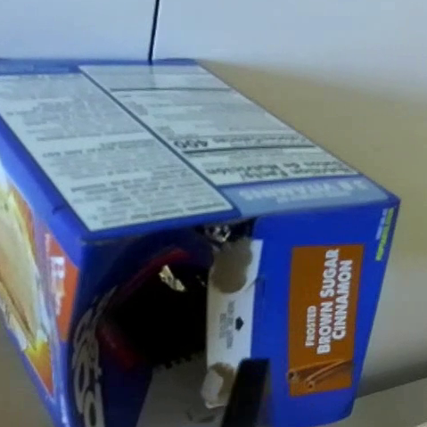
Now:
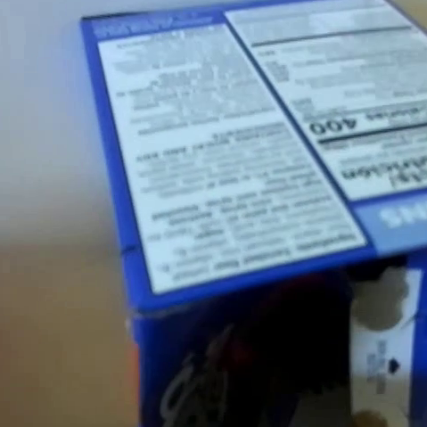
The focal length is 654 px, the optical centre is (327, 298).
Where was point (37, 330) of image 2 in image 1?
out of view
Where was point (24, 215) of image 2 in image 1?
out of view
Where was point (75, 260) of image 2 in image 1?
out of view
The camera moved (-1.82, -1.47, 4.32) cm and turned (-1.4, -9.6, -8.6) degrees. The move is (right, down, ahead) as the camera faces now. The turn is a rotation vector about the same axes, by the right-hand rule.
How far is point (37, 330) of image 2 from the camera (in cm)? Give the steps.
Match in image 1: out of view, so can't triangulate
Depth ≈ 25.6 cm
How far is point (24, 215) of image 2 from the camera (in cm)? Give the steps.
Match in image 1: out of view, so can't triangulate
Depth ≈ 22.6 cm
